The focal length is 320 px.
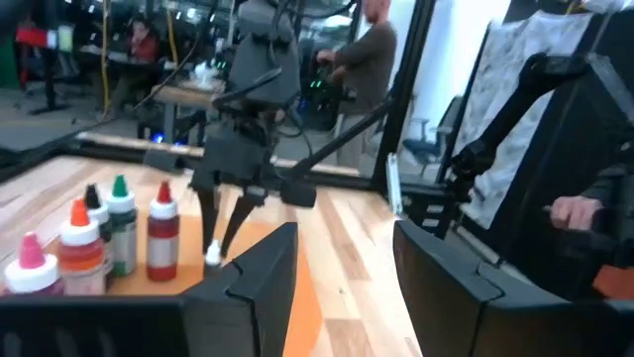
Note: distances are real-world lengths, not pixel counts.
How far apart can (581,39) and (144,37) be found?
154.41 inches

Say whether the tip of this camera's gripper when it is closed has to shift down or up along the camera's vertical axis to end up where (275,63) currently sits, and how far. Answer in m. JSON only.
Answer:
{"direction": "up", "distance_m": 0.127}

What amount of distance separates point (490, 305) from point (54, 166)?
2.580 ft

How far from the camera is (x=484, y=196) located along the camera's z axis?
259.0cm

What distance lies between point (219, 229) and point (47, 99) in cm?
448.3

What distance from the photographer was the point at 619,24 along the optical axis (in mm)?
1848

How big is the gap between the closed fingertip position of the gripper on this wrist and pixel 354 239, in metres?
0.480

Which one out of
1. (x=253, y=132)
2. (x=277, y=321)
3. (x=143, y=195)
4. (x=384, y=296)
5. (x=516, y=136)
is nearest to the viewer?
(x=277, y=321)

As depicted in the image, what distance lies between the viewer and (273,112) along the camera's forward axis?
314 mm

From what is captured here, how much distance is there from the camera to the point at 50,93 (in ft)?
11.957

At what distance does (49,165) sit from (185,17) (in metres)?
3.468

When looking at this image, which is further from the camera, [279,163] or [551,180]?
[551,180]

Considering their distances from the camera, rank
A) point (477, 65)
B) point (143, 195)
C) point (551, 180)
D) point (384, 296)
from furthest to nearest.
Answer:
point (477, 65) → point (551, 180) → point (143, 195) → point (384, 296)

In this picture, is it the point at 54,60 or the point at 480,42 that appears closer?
the point at 480,42

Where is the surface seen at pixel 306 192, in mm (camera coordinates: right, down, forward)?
(-14, 12, 352)

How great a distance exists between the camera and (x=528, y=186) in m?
2.201

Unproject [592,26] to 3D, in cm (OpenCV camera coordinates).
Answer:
(171.3, -97.2, 198.8)

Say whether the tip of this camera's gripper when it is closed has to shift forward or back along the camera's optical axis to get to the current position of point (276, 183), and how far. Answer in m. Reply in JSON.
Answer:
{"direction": "forward", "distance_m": 0.244}

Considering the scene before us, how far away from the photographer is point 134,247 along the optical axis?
37.1cm

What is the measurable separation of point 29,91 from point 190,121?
235.0 centimetres

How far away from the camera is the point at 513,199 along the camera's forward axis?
2304 millimetres

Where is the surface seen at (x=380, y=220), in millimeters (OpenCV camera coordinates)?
(131, 82, 682)

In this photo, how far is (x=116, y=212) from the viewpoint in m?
0.339

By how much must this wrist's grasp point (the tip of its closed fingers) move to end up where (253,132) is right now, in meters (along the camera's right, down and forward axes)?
(-0.078, -0.070, 0.222)

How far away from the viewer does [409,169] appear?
11.651ft

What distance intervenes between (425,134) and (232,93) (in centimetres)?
379.9
